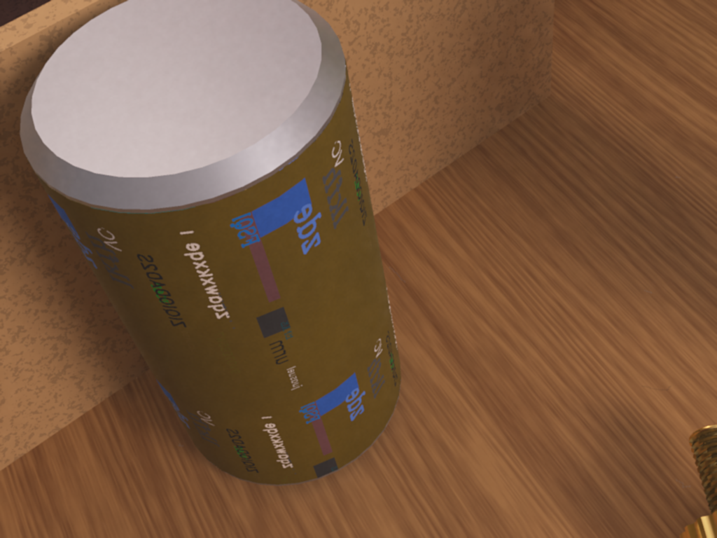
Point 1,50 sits 193 millimetres from the camera.
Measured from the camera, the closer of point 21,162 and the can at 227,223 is the can at 227,223.
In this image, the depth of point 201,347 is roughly 196 millimetres.
